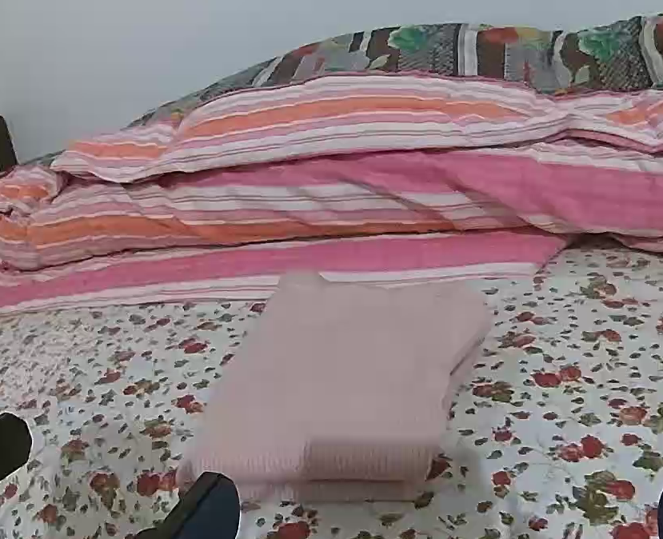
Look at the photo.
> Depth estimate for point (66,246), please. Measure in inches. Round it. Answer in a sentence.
Point (66,246) appears at a camera distance of 30 in.
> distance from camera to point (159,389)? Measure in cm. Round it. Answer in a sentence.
The range from the camera to point (159,389) is 46 cm.
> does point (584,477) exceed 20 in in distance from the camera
no
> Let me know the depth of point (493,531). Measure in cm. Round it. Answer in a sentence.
Along the camera's viewing axis, point (493,531) is 25 cm out.
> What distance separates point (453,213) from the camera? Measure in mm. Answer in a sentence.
In camera coordinates, point (453,213) has a depth of 572 mm.
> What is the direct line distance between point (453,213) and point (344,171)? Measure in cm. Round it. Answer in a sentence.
Between point (453,213) and point (344,171), the distance is 14 cm.
